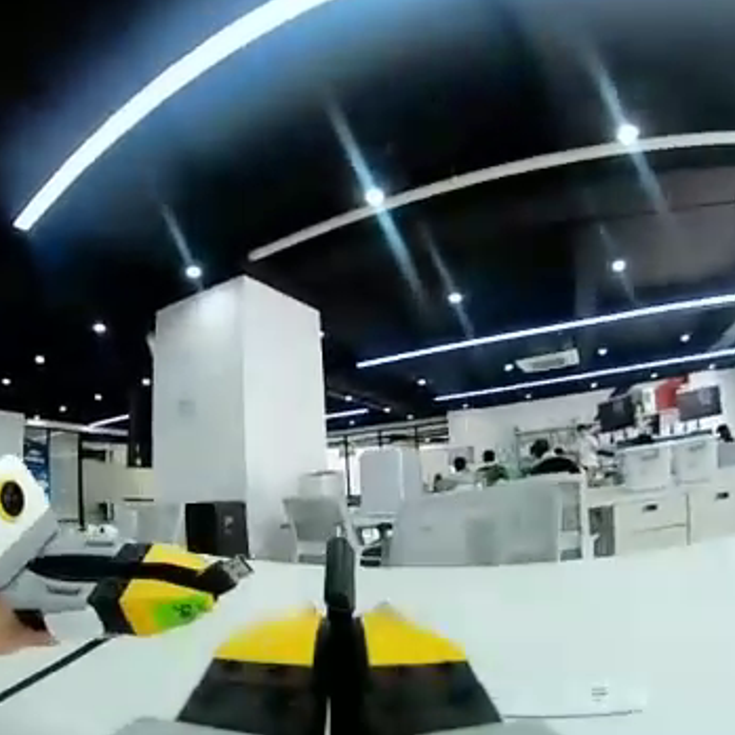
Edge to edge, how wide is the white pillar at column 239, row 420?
144.9 cm
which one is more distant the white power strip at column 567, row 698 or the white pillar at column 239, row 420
The white pillar
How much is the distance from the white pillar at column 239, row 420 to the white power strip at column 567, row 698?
287.1 cm
